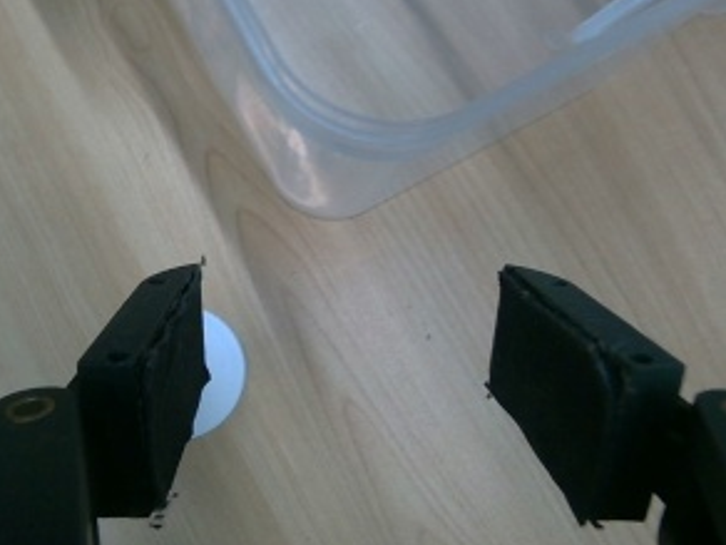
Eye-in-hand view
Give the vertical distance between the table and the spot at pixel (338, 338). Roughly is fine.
0 cm.
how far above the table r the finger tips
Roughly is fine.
11 cm.
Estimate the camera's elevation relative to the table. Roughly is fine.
22 cm.
